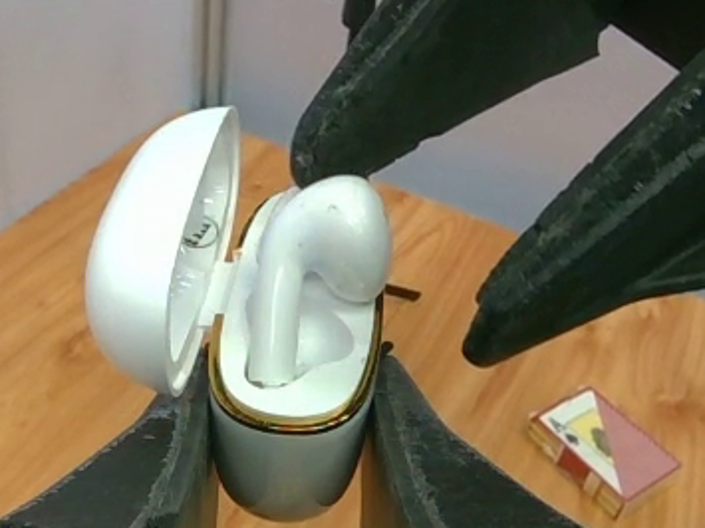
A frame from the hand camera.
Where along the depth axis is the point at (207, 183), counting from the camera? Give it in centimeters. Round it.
12
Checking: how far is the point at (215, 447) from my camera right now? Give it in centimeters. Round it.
12
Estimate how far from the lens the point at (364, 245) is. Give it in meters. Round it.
0.11
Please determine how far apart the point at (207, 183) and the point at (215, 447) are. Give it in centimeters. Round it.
4
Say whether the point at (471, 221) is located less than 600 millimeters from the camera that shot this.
no
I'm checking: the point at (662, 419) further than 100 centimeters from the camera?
no
